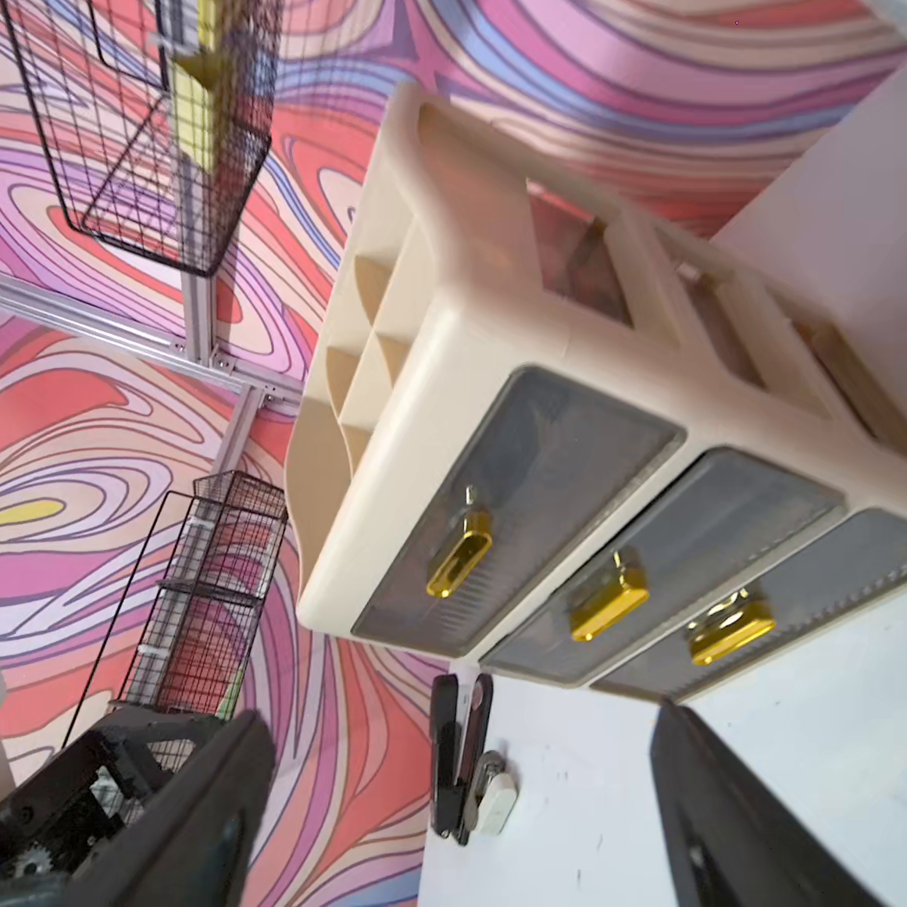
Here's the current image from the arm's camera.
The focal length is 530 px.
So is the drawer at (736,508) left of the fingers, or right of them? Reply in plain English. Looks like right.
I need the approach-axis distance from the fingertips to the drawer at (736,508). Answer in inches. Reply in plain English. 4 in from the fingertips.
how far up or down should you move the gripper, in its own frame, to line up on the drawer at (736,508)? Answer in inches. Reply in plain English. Move 1 in down.
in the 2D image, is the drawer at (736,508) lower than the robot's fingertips No.
